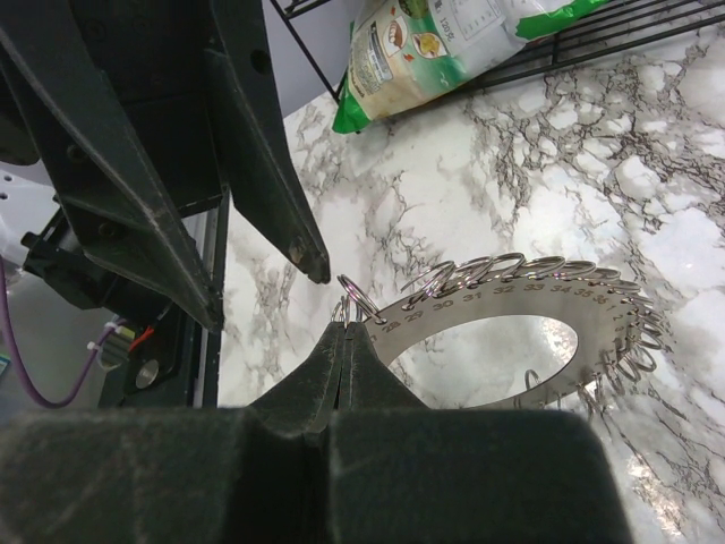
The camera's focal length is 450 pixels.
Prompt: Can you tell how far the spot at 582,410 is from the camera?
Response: ~238 millimeters.

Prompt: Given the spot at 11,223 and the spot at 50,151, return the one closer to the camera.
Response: The spot at 50,151.

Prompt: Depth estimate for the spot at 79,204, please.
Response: ~157 millimeters.

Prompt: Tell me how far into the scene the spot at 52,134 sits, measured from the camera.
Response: ~147 millimeters.

